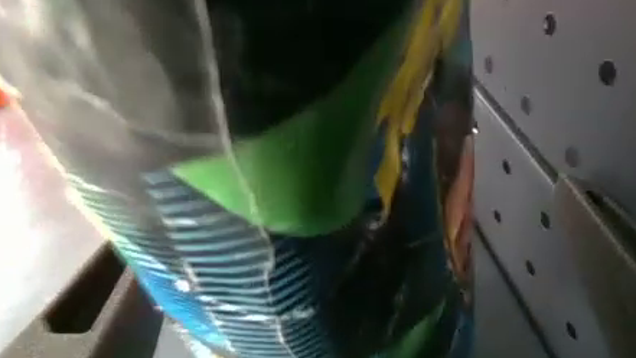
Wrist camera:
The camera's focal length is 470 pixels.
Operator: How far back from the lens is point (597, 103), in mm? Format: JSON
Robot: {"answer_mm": 113}
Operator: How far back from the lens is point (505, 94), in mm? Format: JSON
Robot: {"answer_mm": 157}
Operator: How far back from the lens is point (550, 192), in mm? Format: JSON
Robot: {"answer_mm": 140}
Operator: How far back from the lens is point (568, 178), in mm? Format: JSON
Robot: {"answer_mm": 124}
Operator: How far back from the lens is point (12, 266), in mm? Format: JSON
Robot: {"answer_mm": 222}
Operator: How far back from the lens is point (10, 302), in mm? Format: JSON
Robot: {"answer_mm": 207}
